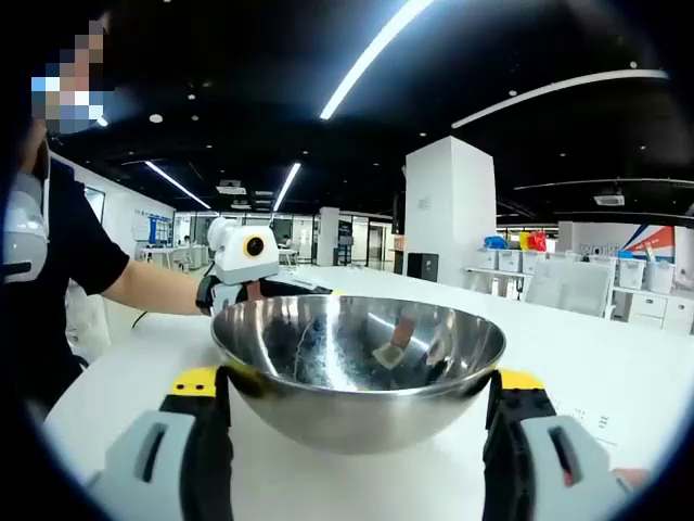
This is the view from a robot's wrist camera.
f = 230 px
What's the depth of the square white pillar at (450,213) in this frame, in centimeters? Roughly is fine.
264 centimeters
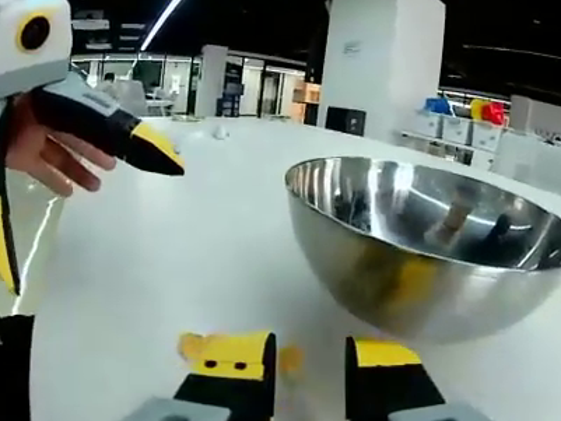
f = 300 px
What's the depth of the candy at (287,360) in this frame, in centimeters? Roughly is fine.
15 centimeters
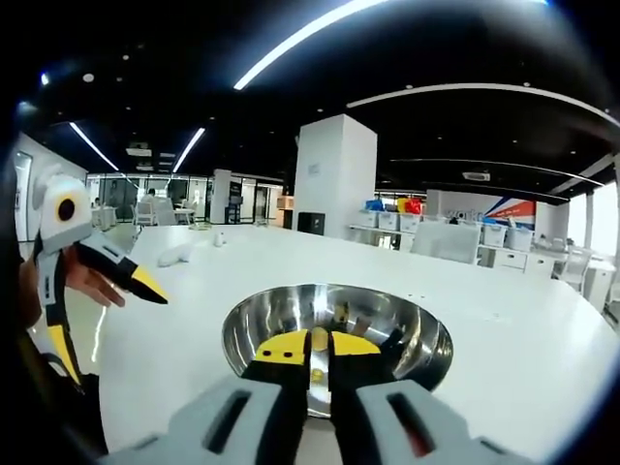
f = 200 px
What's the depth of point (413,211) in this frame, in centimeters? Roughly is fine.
223 centimeters
